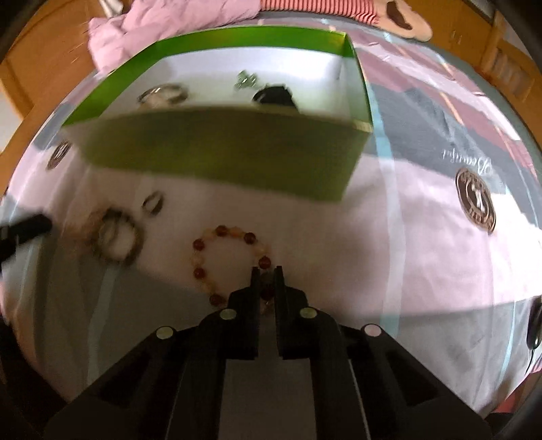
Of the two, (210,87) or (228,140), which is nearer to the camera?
(228,140)

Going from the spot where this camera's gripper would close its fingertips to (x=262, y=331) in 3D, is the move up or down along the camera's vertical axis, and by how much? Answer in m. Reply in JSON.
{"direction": "down", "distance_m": 0.030}

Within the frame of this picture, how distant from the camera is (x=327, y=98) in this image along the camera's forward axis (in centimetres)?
20.1

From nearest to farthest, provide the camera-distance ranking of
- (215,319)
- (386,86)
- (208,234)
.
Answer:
(215,319) < (208,234) < (386,86)

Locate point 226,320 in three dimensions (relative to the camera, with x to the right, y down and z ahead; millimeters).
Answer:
(-17, 40, 75)

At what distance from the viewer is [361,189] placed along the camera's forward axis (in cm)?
14.9

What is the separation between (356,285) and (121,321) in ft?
0.558

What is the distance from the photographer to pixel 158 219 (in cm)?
14.7

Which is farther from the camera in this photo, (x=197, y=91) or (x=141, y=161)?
(x=197, y=91)

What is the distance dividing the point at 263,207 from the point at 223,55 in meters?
0.239

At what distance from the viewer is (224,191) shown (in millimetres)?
153

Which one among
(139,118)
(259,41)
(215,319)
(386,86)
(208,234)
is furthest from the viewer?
(386,86)

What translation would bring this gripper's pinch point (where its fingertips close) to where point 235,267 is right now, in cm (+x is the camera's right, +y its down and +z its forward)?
(-2.2, -0.6, 0.0)

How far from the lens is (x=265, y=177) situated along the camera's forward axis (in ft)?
0.445

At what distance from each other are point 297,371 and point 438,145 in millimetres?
265

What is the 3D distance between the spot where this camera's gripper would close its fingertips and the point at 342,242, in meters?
0.053

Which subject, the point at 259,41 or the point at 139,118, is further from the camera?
the point at 259,41

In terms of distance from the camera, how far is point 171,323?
114 mm

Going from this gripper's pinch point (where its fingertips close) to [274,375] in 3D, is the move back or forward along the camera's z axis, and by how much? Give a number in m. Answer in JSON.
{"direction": "back", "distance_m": 0.030}

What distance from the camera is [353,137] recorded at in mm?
88

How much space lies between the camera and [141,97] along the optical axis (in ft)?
0.551

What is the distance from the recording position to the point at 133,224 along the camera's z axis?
5.73 inches

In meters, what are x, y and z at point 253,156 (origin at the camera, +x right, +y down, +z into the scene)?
(-0.009, -0.038, 0.119)

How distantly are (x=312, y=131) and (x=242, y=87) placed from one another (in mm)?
179

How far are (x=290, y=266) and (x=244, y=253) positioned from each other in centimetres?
3.0

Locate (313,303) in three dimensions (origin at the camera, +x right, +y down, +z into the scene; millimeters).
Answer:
(27, 51, 118)

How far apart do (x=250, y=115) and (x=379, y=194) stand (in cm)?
11.5
